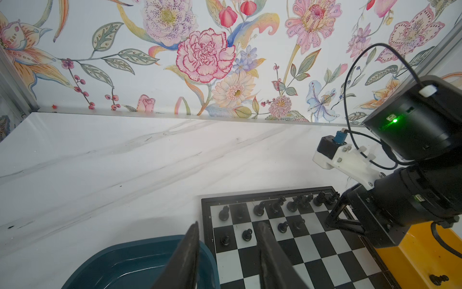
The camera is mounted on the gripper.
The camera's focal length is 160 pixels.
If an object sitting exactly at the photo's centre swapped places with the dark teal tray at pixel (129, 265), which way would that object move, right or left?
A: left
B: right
A
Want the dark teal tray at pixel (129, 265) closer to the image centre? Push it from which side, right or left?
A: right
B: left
B
